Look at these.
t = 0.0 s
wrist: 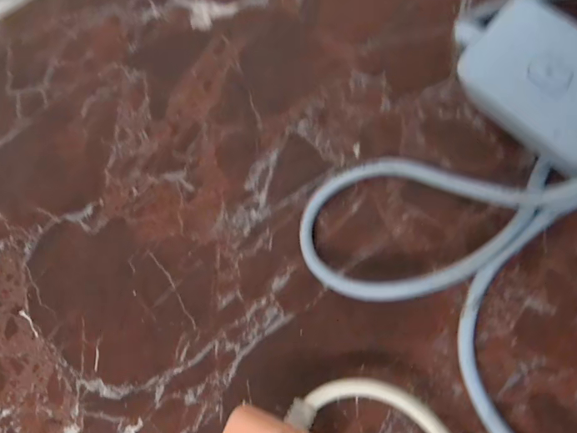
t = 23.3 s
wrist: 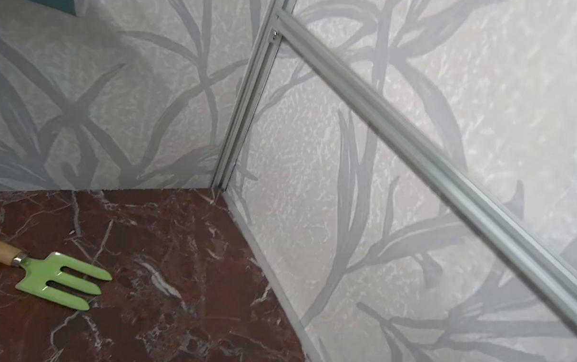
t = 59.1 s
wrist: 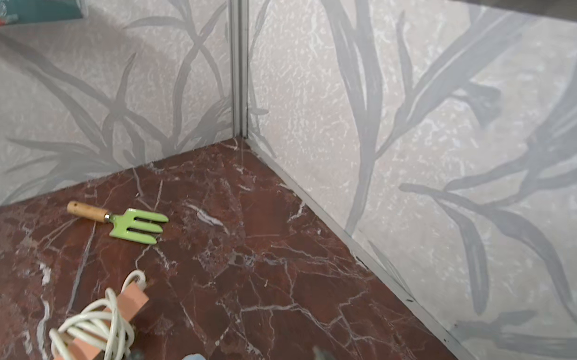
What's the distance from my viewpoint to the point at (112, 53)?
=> It's roughly 58 centimeters from the lens.
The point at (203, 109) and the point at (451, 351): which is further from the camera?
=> It would be the point at (203, 109).
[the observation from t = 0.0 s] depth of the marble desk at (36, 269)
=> Approximately 41 centimeters.
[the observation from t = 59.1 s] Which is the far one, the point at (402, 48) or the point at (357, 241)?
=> The point at (357, 241) sits farther back.
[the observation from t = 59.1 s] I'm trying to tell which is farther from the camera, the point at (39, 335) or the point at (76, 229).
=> The point at (76, 229), I'd say.
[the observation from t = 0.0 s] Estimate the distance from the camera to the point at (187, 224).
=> It's 37 centimeters away.
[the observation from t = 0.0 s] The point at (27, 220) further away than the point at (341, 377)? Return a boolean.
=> true
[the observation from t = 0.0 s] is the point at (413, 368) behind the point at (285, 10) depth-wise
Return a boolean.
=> false
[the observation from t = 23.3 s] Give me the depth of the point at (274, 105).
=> It's about 69 centimeters away.
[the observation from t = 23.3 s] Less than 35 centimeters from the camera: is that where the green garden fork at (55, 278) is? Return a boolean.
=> false
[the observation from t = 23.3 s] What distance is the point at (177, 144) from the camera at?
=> 74 centimeters from the camera.
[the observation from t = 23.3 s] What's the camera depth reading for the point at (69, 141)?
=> About 64 centimeters from the camera.
